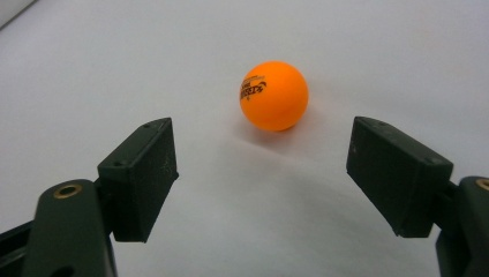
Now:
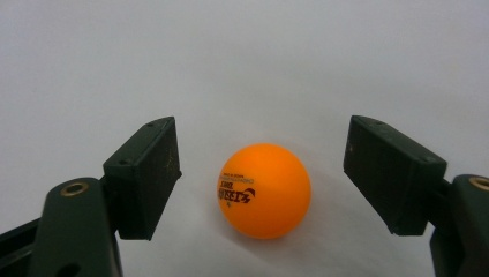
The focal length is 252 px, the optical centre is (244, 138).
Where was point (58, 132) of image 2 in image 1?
[114, 90]
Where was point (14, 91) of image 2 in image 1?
[78, 68]
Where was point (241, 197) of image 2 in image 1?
[257, 90]
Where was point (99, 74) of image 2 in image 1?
[141, 49]
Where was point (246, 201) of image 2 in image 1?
[260, 91]
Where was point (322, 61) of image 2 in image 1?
[318, 19]
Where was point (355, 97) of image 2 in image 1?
[346, 40]
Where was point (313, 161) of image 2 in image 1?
[313, 86]
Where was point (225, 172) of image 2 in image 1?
[244, 80]
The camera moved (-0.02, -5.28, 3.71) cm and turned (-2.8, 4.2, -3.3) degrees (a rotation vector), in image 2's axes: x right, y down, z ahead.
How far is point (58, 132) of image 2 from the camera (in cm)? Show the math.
Match in image 1: (114, 90)
Lens distortion: small
With the camera's turn undone = (114, 90) rotated by (2.8, -4.2, 3.3) degrees = (92, 66)
Disparity in y = 66 - 132 = -66 px
Pixels from centre = 66 - 138 = -72 px
Depth = (focal length × move down - pixels from centre × move ahead) / disparity = (252 × (-5.28) - (-72) × 3.71) / (-66) = (-1330.56 - (-267.12)) / (-66) = -1063.44 / (-66) = 16.1 cm
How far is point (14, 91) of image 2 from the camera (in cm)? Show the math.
Match in image 1: (78, 68)
Lens distortion: small
With the camera's turn undone = (78, 68) rotated by (2.8, -4.2, 3.3) degrees = (52, 40)
Disparity in y = 40 - 91 = -51 px
Pixels from centre = 40 - 138 = -98 px
Depth = (focal length × move down - pixels from centre × move ahead) / disparity = (252 × (-5.28) - (-98) × 3.71) / (-51) = (-1330.56 - (-363.58)) / (-51) = -966.98 / (-51) = 19.0 cm
